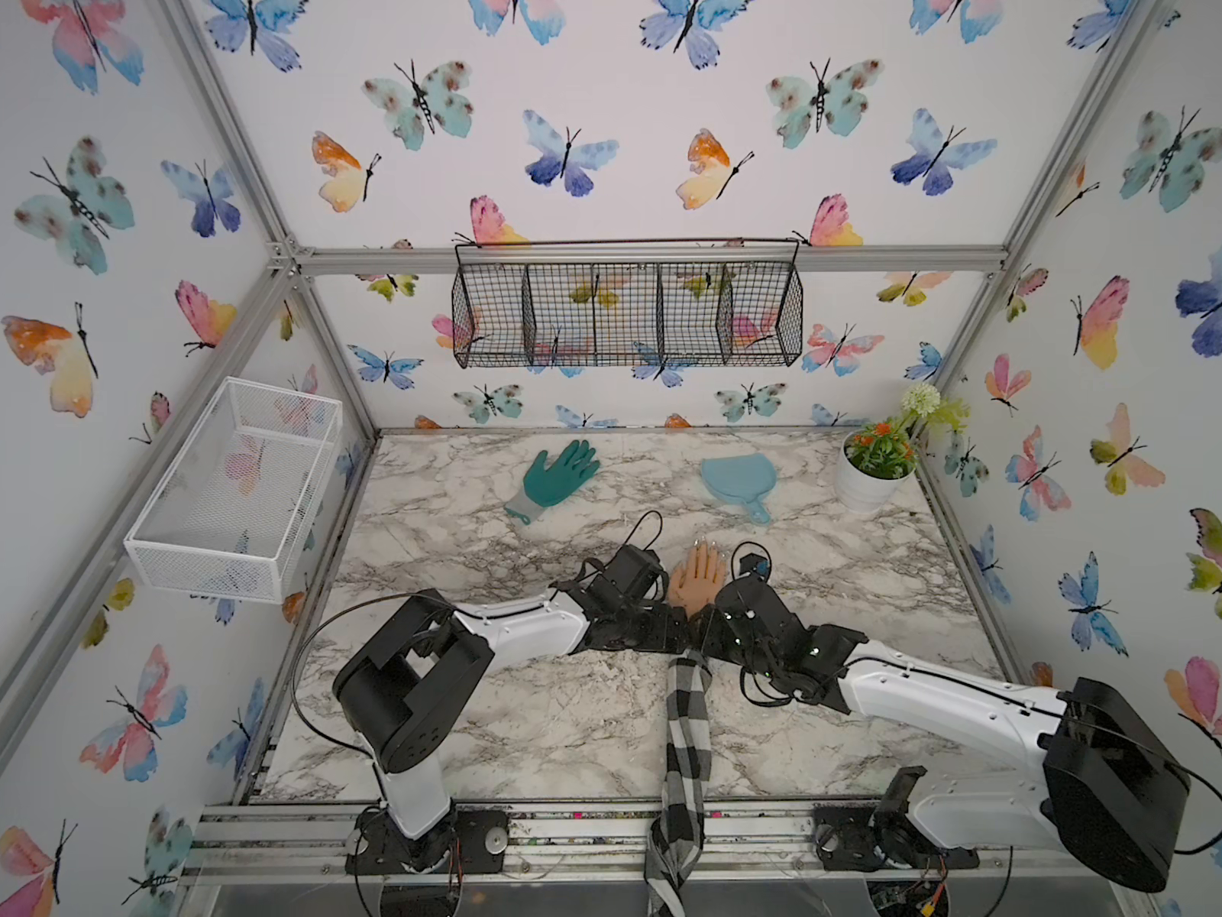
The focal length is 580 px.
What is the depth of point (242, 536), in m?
0.887
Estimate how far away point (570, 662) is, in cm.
91.3
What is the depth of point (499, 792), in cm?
79.7
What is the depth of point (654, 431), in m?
1.261
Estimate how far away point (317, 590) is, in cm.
105.3
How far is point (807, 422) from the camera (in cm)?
126.9
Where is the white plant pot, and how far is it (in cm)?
(877, 471), 103.1 cm
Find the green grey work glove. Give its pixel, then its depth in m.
(544, 486), 1.135 m
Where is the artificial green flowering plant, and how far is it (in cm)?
(873, 448), 97.1 cm
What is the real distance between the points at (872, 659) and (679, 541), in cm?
52.2
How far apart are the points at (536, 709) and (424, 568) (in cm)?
33.2
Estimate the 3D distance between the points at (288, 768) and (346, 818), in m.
0.116
